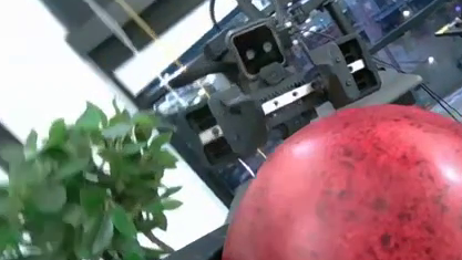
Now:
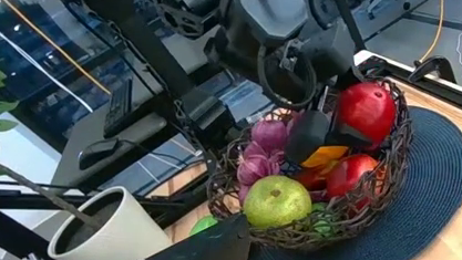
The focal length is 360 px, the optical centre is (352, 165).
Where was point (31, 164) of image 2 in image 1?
[208, 219]
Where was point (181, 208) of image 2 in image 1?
out of view
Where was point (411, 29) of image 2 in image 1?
out of view
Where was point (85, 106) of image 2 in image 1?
[250, 170]
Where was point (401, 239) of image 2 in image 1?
out of view
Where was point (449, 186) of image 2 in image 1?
out of view
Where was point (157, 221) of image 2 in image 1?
out of view
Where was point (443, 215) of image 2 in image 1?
out of view
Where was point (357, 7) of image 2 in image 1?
out of view
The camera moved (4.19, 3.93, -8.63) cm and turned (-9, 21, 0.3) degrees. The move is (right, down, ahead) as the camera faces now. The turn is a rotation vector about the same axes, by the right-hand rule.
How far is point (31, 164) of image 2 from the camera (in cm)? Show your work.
Match in image 1: (208, 219)
Lens distortion: too large to triangulate
Depth ≈ 280.9 cm
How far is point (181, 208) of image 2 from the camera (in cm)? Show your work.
Match in image 1: out of view, so can't triangulate
Depth ≈ 69.4 cm
